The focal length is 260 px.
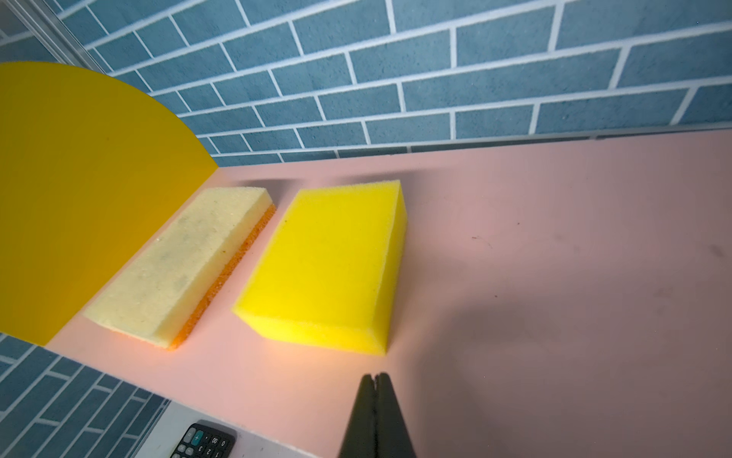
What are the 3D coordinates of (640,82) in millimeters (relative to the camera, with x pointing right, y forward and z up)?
(259, 249, 143)

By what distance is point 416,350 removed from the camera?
0.12 metres

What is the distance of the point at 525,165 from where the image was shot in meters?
0.18

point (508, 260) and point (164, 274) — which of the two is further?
point (164, 274)

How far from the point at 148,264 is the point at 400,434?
0.20 metres

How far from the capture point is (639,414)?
0.290 ft

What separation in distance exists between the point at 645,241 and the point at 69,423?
2.782 ft

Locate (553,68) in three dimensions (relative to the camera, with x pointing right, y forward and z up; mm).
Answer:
(184, 262, 163)

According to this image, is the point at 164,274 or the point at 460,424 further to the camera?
the point at 164,274

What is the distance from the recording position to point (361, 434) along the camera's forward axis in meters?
0.07

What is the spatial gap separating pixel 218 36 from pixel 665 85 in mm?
516

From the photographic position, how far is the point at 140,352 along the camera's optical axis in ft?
0.52

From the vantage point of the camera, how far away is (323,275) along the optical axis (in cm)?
12.2

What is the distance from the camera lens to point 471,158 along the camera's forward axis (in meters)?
0.20

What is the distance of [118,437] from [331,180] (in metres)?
0.75

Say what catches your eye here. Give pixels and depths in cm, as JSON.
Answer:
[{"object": "yellow sponge", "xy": [329, 269], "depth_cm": 12.4}]

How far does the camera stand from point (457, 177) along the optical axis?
0.615 ft

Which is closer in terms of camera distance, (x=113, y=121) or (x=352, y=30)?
(x=113, y=121)
